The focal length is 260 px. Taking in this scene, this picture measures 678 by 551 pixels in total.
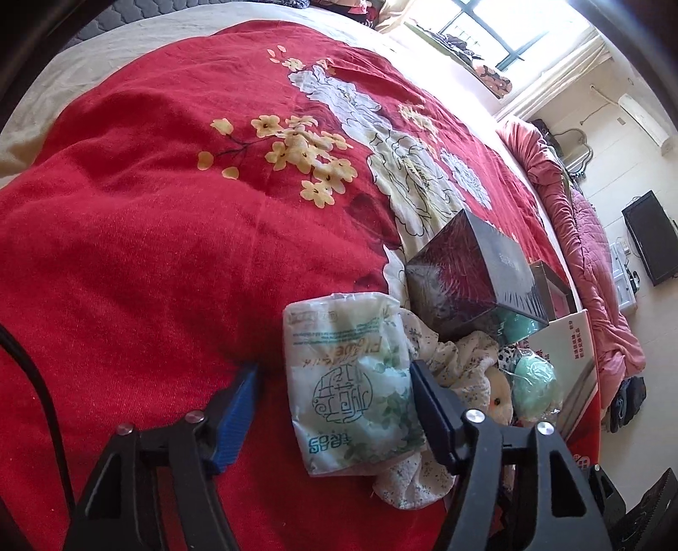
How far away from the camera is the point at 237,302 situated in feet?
0.361

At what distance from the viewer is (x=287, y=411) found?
0.108 meters

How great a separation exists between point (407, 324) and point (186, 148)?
171mm

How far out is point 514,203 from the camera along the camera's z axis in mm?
411

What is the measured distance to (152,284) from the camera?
0.292 ft

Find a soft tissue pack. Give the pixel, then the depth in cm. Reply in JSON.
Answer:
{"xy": [352, 381], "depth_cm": 9.8}

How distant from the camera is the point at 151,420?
0.243 ft

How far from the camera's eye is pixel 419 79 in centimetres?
55.0

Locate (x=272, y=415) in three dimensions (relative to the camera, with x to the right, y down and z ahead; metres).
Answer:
(-0.028, 0.053, 0.104)

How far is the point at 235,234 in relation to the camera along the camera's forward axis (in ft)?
0.383

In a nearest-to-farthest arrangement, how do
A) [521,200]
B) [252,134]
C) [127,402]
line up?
1. [127,402]
2. [252,134]
3. [521,200]

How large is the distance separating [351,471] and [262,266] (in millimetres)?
101

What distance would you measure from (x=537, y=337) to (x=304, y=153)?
269 mm

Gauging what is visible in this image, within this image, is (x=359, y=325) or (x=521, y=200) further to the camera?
(x=521, y=200)

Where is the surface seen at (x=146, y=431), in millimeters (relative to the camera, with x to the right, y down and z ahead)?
(-66, 47, 63)

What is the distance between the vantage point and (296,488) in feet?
0.308

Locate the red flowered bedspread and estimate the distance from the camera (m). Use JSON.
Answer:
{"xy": [148, 254], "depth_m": 0.089}

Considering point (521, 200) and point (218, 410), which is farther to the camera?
point (521, 200)

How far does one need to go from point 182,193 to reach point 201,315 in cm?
6.8
